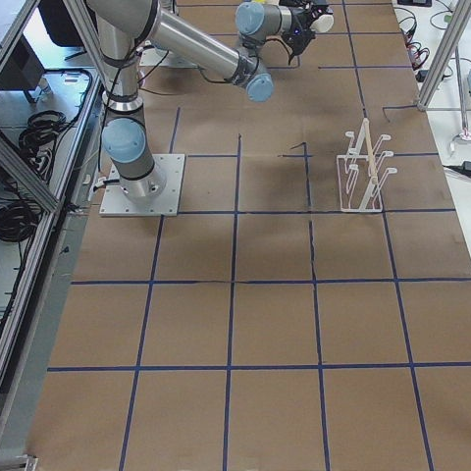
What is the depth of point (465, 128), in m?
1.441
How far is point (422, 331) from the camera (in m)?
0.983
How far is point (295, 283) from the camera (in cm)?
106.0
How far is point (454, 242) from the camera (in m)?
1.115
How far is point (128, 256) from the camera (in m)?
1.104
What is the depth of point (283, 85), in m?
1.485
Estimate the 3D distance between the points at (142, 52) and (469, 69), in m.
1.436
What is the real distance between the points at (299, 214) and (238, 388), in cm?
54.9
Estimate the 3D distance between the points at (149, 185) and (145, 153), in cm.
12.6
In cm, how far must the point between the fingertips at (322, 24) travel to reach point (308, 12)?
10.5
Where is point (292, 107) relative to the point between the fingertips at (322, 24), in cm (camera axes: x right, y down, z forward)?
-7.7, 17.4, 26.8
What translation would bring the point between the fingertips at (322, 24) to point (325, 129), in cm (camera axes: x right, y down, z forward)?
4.1, 27.5, 20.9
